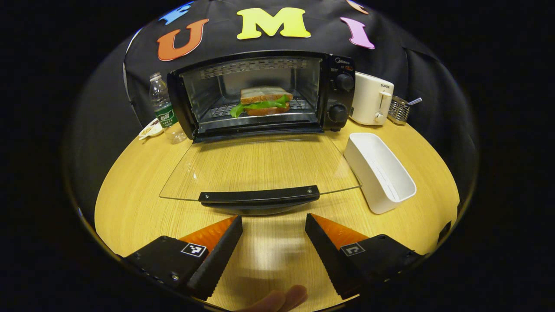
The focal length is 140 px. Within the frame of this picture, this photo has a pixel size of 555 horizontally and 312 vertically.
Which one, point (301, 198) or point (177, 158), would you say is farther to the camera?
point (177, 158)

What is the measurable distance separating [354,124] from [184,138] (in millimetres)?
438

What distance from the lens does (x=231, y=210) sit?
14.2 centimetres

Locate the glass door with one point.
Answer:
(260, 167)

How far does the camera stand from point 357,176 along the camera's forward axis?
17.7 cm

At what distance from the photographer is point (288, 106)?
9.29 inches

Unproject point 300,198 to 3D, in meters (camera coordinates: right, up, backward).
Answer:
(0.026, -0.047, -0.138)

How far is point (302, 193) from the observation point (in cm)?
13.4

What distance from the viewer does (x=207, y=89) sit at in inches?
10.52

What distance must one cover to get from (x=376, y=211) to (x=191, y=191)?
269 mm

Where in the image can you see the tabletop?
(130,208)

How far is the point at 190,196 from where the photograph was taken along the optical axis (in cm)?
17.5

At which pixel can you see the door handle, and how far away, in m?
(259, 196), 0.135 m

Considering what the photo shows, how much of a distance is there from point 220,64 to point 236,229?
0.26m

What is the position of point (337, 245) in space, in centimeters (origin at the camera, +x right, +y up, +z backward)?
(4.5, -7.1, -7.5)

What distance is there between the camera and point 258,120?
246 millimetres

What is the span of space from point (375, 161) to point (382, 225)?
120 millimetres

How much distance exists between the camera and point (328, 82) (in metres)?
0.18

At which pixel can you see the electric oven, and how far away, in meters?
[264,93], 0.218 meters

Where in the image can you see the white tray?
(379, 171)

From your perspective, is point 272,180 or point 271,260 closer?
point 271,260

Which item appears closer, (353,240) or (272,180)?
(353,240)
